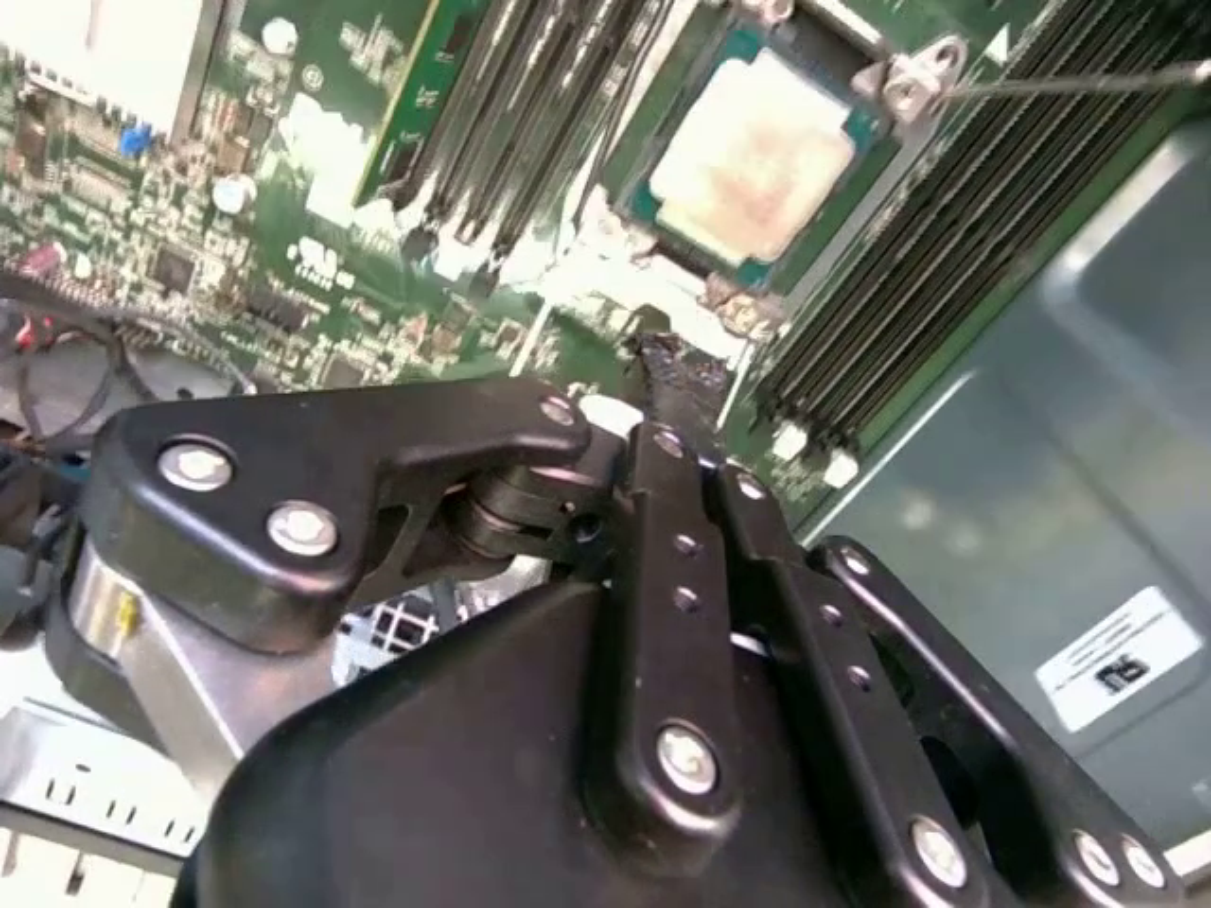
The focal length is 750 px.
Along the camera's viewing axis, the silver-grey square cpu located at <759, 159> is 20 centimetres out.
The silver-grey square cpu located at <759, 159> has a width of 4 centimetres.
